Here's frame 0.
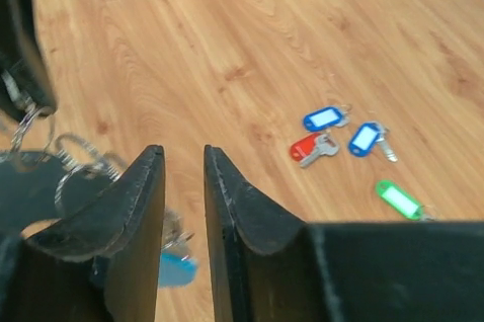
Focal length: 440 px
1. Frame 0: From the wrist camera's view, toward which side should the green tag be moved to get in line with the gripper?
left
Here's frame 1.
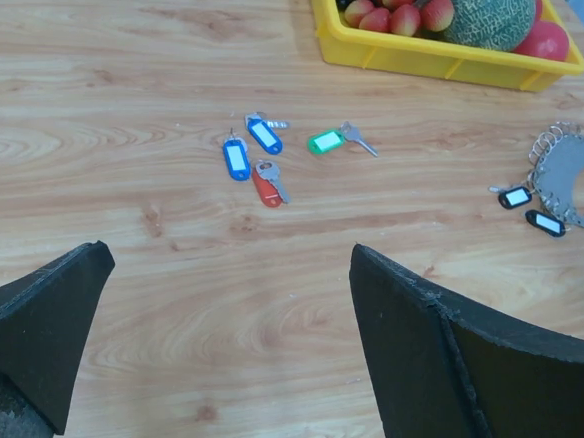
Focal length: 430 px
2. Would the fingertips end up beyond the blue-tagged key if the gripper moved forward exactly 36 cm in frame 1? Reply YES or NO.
YES
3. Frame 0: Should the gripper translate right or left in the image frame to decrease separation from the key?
right
